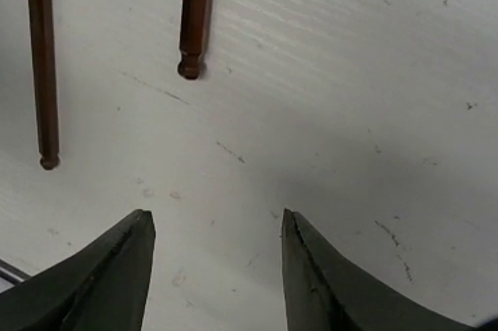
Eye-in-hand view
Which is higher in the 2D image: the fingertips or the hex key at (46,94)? the hex key at (46,94)
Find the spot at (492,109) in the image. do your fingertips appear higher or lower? lower
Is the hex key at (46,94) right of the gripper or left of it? left
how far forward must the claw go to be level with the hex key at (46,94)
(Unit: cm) 10.2
